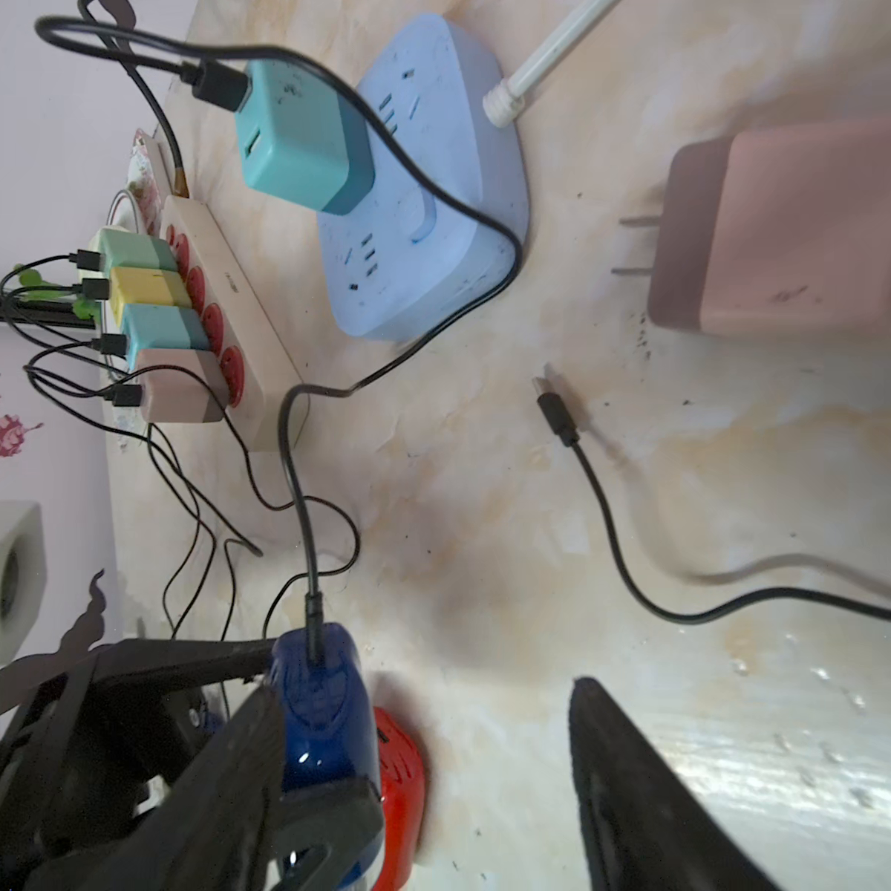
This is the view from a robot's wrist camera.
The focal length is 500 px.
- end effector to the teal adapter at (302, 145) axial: 5.7 inches
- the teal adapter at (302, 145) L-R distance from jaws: left 1.8 inches
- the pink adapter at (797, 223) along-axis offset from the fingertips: 2.0 inches
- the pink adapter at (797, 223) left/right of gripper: right
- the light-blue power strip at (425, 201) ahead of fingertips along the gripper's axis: 5.2 inches
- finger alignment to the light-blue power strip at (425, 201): left 0.1 inches; up 3.0 inches
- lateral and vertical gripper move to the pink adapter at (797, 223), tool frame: right 3.1 inches; up 3.0 inches
